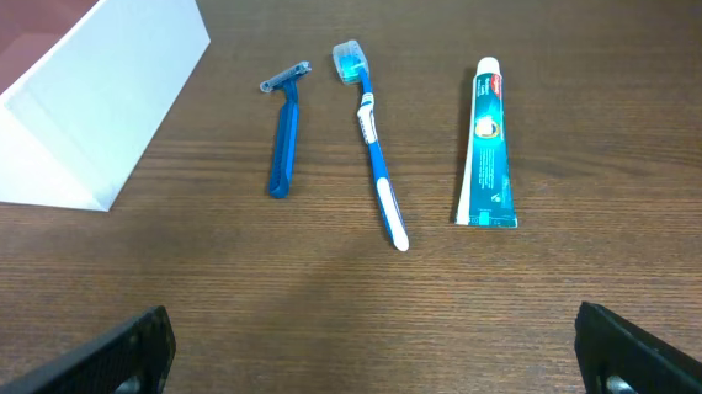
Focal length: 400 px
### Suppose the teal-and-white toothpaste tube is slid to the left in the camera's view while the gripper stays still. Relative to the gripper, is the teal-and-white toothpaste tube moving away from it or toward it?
toward it

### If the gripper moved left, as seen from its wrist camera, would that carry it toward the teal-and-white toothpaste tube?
no

